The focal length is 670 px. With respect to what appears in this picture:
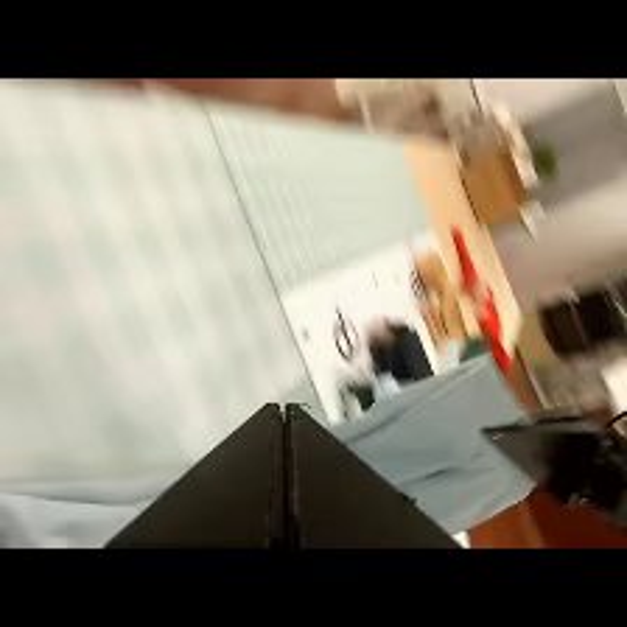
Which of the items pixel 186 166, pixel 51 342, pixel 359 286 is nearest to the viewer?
pixel 51 342

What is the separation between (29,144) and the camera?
572mm

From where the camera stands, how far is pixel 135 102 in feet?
2.411

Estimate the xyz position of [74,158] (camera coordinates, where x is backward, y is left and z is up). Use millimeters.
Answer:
(-617, 200, 153)

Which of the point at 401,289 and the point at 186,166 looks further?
the point at 401,289

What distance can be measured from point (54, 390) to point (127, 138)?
303 mm

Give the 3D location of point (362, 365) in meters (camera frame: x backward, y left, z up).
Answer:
(-1.046, -0.109, -0.064)

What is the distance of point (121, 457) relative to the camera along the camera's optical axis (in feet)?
1.844

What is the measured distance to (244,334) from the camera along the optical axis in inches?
31.13

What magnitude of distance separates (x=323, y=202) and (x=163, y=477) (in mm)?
661

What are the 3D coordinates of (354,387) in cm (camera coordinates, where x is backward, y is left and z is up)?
(-97.7, -9.0, -9.2)

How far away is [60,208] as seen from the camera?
58.5 cm

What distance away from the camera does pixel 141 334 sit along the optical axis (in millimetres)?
633

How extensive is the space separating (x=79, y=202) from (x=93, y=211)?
0.057 feet

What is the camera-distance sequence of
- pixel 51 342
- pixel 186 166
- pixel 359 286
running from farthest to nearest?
pixel 359 286 > pixel 186 166 > pixel 51 342

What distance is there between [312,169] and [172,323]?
550 millimetres

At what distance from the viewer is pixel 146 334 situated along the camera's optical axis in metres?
0.641

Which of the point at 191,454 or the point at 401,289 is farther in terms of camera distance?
the point at 401,289

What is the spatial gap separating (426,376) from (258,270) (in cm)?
42.3

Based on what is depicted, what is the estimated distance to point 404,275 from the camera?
4.547ft

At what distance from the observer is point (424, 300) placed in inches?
55.95

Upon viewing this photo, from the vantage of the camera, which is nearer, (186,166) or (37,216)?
(37,216)

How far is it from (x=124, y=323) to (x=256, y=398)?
0.673ft
